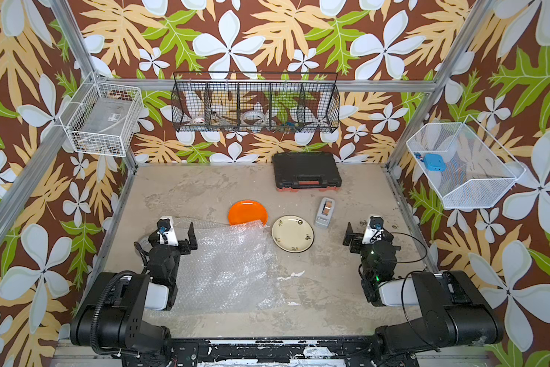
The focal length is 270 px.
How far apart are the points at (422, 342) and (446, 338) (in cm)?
4.5
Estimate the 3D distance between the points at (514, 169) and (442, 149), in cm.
28.2
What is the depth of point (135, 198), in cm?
112.1
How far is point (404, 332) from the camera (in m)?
0.589
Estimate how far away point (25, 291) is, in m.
0.658
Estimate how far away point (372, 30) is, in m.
0.826
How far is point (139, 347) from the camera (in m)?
0.547
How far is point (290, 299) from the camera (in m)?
0.859
